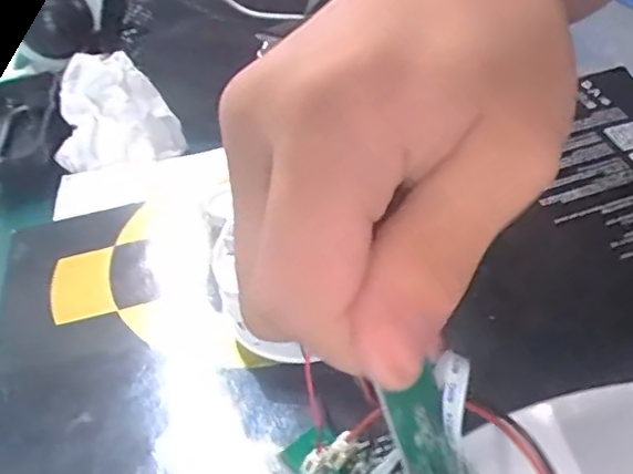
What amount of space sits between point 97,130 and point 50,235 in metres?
0.08

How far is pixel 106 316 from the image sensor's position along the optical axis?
0.28m

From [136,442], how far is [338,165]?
16.7 cm

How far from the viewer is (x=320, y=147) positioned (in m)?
0.11

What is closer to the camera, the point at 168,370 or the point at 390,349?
the point at 390,349

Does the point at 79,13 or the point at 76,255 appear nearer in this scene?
the point at 76,255

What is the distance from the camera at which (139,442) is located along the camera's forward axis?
0.23 meters

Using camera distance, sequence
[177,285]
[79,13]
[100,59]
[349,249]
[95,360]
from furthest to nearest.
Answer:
[79,13]
[100,59]
[177,285]
[95,360]
[349,249]

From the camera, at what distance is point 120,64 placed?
372mm

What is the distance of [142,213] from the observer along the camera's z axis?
328 mm

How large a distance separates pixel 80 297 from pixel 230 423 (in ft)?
0.33

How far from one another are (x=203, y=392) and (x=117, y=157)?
0.17 meters

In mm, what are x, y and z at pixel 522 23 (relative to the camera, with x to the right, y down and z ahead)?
(41, -43, 125)

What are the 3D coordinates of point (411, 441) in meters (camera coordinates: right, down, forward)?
(0.019, 0.041, 0.126)

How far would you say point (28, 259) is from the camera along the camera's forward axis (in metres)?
0.31

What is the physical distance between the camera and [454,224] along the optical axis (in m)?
0.12

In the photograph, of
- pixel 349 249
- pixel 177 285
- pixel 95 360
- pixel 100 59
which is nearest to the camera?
pixel 349 249

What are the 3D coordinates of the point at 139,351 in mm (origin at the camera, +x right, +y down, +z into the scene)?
(-75, 49, 265)

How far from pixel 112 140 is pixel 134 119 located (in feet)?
0.06

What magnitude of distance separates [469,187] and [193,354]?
0.17m

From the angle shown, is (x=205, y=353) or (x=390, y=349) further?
(x=205, y=353)

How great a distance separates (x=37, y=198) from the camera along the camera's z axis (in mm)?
349

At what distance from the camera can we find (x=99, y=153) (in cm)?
35.7
